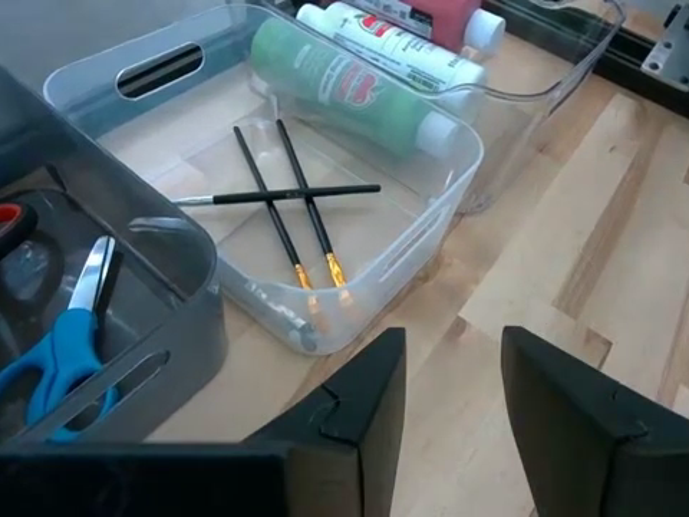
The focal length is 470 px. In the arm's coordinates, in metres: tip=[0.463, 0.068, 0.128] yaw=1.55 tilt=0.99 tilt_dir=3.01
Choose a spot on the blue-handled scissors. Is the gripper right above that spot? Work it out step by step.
Blue-handled scissors: at (61, 356)
Where the gripper would land: (391, 476)
Error right in the picture ≈ -0.156 m
Error up in the picture ≈ 0.041 m
Picture right, in the arm's axes = (cos(yaw), sin(yaw)) = (cos(1.55), sin(1.55)) = (0.021, 1.000)
Picture up, in the arm's axes = (-sin(yaw), cos(yaw)) = (-1.000, 0.021)
Move = error right × picture right + error up × picture up = -0.156 × (0.021, 1.000) + 0.041 × (-1.000, 0.021) = (-0.044, -0.155) m
Target = tip + move = (0.463, 0.068) + (-0.044, -0.155) = (0.419, -0.087) m
Length of the move = √((-0.044)² + (-0.155)²) = 0.161 m
Lined up (within 0.02 m)? 0.161 ≥ 0.02, so no
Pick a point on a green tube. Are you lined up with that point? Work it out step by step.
Green tube: at (310, 71)
Where the gripper would land: (391, 476)
Error right in the picture ≈ -0.068 m
Error up in the picture ≈ 0.248 m
Picture right, in the arm's axes = (cos(yaw), sin(yaw)) = (cos(1.55), sin(1.55)) = (0.021, 1.000)
Picture up, in the arm's axes = (-sin(yaw), cos(yaw)) = (-1.000, 0.021)
Move = error right × picture right + error up × picture up = -0.068 × (0.021, 1.000) + 0.248 × (-1.000, 0.021) = (-0.249, -0.063) m
Target = tip + move = (0.463, 0.068) + (-0.249, -0.063) = (0.214, 0.005) m
Length of the move = √((-0.249)² + (-0.063)²) = 0.257 m
Lined up (within 0.02 m)? 0.257 ≥ 0.02, so no
